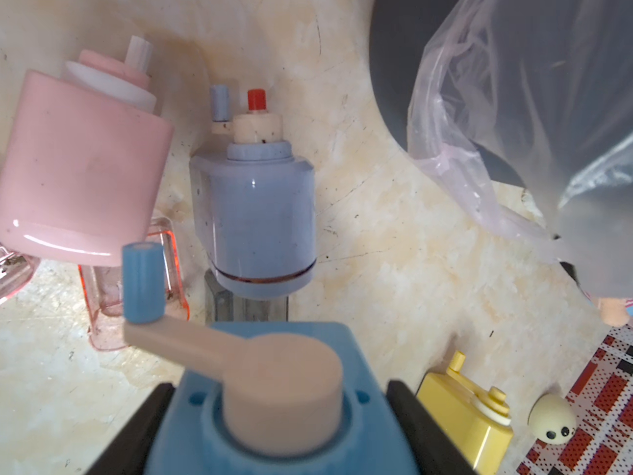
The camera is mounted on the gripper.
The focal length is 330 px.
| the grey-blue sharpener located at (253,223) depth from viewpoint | 15.0 cm |
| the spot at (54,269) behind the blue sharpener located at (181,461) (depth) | 11.7 cm |
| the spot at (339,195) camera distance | 27.7 cm |
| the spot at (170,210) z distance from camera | 20.9 cm |
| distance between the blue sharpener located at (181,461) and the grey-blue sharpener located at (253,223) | 9.6 cm |
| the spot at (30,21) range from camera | 14.5 cm |
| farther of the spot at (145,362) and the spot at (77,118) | the spot at (145,362) |
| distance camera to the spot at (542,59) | 10.8 cm |
